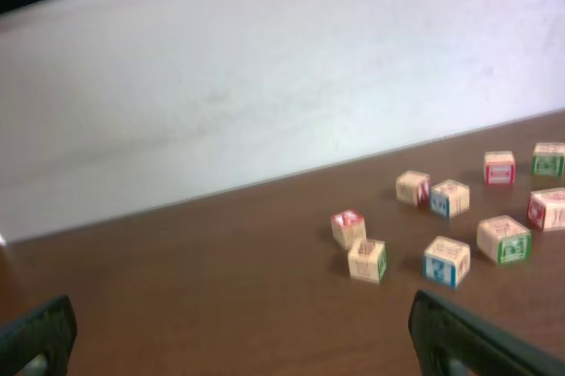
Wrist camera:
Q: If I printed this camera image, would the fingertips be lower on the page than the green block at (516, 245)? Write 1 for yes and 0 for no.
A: 1
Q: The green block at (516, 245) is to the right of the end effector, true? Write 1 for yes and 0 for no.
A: 1
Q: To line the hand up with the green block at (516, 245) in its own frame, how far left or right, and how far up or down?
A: right by 0.259 m, down by 0.117 m
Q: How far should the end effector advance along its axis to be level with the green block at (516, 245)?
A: about 0.196 m
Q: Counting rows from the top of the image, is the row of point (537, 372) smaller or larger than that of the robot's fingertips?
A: larger
